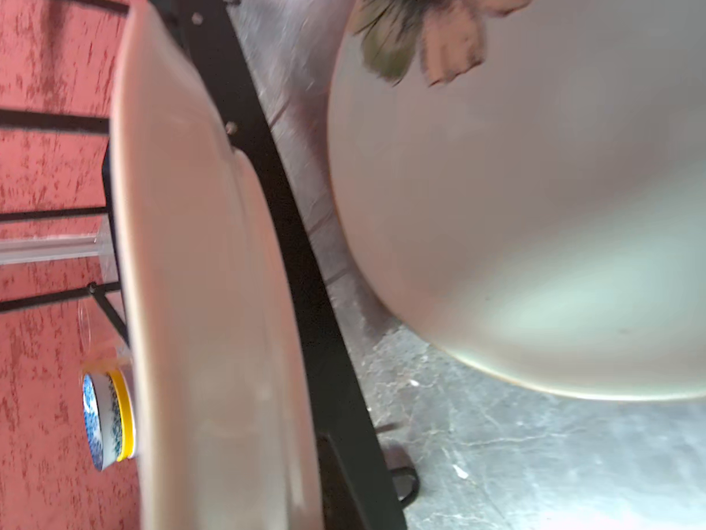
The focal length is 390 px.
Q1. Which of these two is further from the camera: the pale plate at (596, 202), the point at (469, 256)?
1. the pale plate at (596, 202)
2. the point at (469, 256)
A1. 2

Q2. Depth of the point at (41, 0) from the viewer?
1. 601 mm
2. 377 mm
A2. 2

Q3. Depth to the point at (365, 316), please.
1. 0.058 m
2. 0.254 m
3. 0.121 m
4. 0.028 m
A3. 2

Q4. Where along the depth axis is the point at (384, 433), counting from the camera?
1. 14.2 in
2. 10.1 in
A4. 2

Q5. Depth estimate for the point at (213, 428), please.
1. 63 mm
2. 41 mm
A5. 1

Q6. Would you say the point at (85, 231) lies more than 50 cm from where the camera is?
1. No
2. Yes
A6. 2

